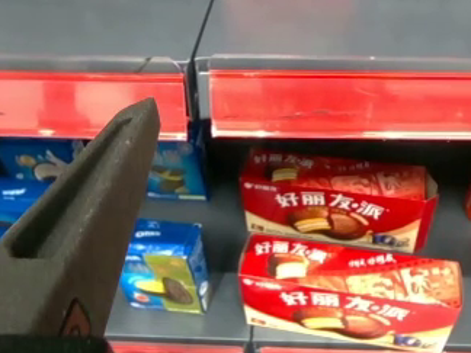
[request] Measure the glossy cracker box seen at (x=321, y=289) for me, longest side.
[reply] 9.0 in
